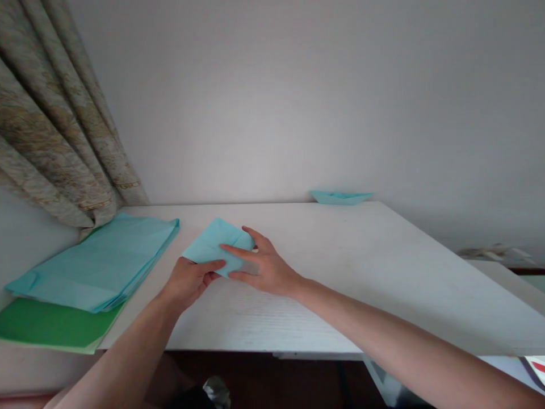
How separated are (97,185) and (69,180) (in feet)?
0.16

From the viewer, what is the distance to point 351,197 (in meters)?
0.65

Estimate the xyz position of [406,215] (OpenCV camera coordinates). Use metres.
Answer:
(0.476, 0.049, 0.778)

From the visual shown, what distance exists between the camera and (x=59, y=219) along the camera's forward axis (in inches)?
11.37

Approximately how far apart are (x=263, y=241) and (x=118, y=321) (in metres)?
0.30

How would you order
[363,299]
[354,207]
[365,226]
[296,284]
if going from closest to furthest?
[296,284], [363,299], [365,226], [354,207]

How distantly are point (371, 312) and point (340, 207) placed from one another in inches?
15.22

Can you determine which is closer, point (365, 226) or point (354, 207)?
point (365, 226)

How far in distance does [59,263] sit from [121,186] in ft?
0.95

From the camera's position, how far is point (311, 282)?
30.4 cm

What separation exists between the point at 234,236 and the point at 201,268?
92mm

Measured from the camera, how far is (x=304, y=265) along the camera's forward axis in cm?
40.9

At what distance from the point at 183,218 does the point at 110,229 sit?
0.672 ft

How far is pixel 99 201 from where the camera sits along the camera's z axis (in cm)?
34.7

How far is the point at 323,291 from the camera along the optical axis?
0.975 ft

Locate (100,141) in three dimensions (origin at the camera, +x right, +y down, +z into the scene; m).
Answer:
(-0.393, -0.193, 0.322)

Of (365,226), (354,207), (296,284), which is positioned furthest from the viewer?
(354,207)

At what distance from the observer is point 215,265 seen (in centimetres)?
29.5

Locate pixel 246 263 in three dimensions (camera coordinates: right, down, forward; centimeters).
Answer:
(-5.1, 14.5, 33.0)

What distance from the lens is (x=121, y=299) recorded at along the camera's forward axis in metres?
0.28

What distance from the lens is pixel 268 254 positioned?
32.1cm

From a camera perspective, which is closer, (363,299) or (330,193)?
(363,299)

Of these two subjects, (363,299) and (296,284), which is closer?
(296,284)
